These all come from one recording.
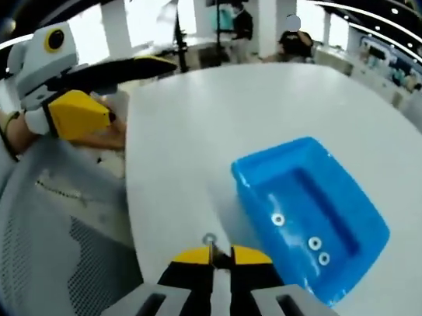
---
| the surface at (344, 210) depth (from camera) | 14.3 cm |
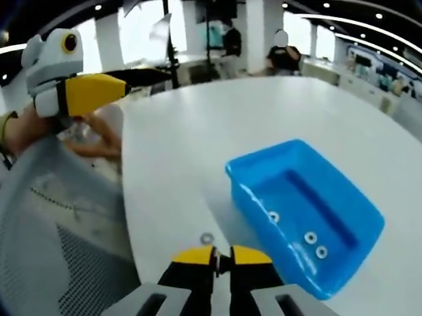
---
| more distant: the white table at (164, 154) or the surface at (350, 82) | The surface at (350, 82) |
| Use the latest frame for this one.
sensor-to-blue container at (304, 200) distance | 18.8 cm |
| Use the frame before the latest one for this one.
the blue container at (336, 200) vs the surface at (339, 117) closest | The blue container at (336, 200) |
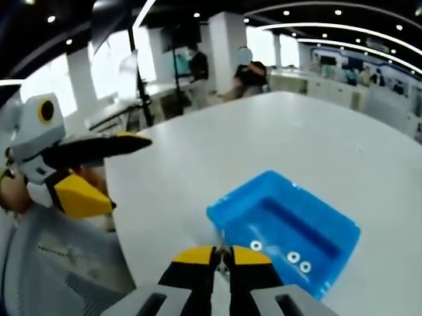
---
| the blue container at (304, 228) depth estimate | 19.4 cm |
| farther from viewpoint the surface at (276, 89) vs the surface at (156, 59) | The surface at (156, 59) |
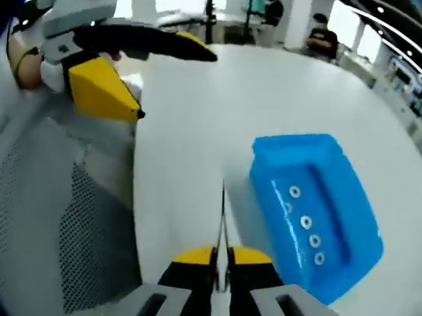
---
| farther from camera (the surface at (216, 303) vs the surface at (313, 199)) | The surface at (313, 199) |
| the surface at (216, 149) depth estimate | 21.8 cm |
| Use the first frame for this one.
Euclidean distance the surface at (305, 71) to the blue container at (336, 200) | 69.4 cm |
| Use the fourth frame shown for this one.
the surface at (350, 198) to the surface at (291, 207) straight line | 7.9 cm |
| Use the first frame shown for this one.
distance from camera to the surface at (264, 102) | 36.8 cm |
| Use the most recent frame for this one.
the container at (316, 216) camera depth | 16.1 cm |
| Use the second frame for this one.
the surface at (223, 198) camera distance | 20.9 cm |
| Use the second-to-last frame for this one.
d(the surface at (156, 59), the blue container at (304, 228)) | 426.3 cm |
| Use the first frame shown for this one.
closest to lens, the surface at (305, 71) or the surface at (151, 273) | The surface at (151, 273) |
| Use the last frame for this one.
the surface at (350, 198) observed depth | 14.1 cm |
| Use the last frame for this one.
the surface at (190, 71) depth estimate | 36.7 cm |
